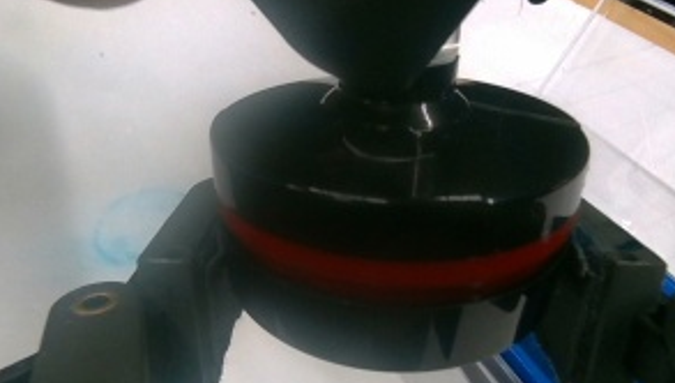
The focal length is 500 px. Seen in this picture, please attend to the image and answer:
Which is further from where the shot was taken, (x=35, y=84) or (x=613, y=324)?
(x=35, y=84)

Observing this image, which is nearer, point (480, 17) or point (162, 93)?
point (162, 93)

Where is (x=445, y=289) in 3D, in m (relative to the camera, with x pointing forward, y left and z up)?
(0.064, -0.014, -0.012)

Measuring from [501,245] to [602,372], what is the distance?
2.9cm

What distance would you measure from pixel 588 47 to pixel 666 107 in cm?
8.0

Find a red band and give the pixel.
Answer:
(402, 275)

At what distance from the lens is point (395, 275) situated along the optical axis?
63mm

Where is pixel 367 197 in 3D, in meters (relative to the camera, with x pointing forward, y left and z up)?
(0.060, -0.004, -0.001)

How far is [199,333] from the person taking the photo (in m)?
0.07

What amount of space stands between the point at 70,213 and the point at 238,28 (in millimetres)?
186

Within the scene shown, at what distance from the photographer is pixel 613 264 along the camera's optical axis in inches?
2.69

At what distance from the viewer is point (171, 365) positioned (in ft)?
0.23

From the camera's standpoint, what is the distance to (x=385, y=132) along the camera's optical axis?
2.81 inches

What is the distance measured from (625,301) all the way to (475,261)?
25mm

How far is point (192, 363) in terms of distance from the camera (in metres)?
0.07

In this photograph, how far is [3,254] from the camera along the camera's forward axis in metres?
0.19

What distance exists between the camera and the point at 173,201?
0.728ft

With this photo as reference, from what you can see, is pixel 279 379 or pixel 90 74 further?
pixel 90 74
